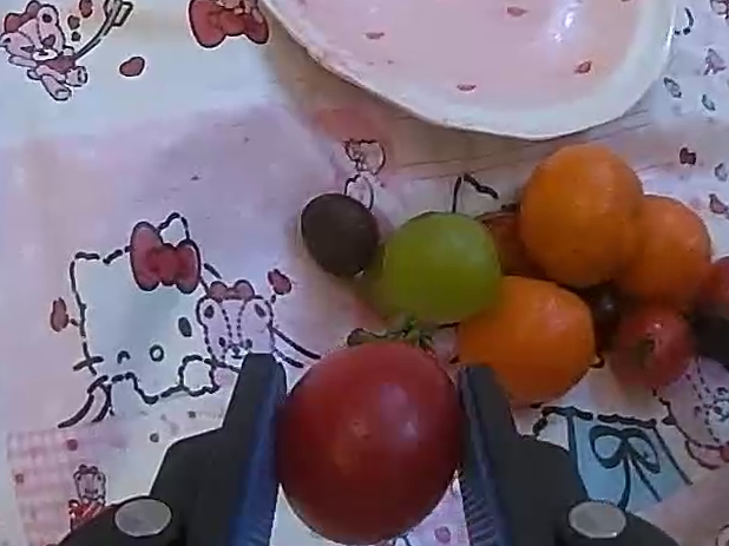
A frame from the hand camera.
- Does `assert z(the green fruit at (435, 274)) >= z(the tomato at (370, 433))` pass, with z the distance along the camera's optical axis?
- yes
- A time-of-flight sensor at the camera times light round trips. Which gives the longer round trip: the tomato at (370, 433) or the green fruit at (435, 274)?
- the green fruit
